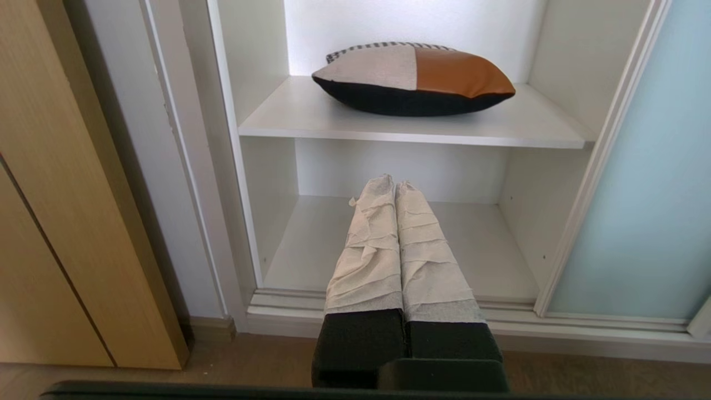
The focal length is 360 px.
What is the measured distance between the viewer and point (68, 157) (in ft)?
1.919

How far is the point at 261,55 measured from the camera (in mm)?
887

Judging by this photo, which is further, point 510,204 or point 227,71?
point 510,204

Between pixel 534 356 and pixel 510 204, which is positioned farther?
pixel 510 204

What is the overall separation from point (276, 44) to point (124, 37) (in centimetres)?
47.7

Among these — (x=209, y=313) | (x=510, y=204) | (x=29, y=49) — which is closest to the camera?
(x=29, y=49)

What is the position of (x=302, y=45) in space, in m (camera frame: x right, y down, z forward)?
(-0.165, -0.487, 1.103)

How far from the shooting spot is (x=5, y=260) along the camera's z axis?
704 mm

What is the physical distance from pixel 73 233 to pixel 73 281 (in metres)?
0.129

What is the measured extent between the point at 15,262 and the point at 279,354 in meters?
0.584

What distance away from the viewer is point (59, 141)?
1.868ft

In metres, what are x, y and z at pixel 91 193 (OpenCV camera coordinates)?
(-0.456, -0.019, 0.617)

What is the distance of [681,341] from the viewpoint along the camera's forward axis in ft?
2.772

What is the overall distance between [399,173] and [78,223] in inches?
36.28

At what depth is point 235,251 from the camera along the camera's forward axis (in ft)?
2.693

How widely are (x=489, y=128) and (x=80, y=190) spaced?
0.777m

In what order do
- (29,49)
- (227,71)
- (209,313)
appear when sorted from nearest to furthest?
(29,49), (227,71), (209,313)

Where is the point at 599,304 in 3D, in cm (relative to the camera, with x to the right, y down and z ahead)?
(54.0, 22.2, 79.3)

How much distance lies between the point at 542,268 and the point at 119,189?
2.976ft

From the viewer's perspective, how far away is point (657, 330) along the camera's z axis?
84.0 centimetres

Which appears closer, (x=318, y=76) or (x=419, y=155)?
(x=318, y=76)

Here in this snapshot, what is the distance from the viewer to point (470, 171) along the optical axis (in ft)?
4.145

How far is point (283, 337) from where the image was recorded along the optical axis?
3.130ft
